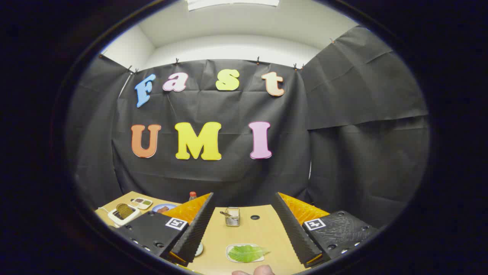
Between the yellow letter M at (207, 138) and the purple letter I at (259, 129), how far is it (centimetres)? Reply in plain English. 38.8 cm
